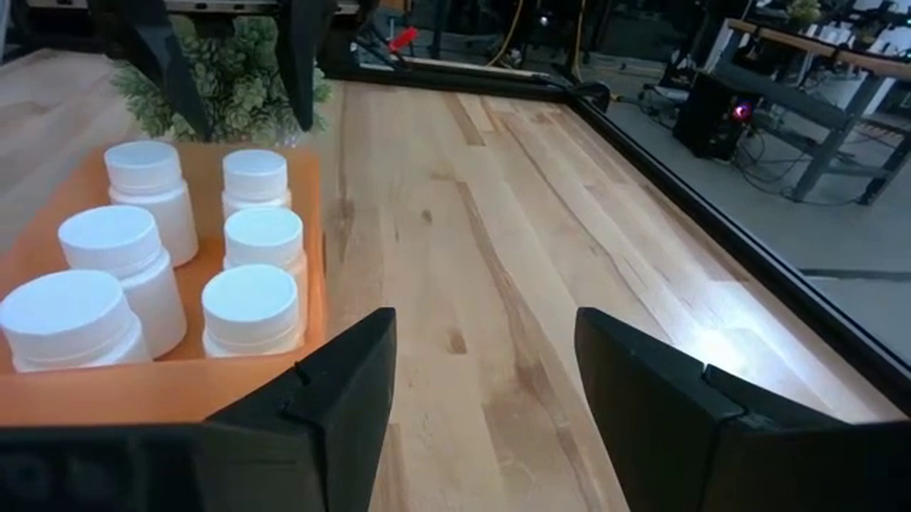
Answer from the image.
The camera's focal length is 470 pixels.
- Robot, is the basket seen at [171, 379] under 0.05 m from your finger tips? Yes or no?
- No.
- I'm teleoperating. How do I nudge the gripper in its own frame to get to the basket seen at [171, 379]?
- Left by 0.109 m; down by 0.041 m; forward by 0.039 m.
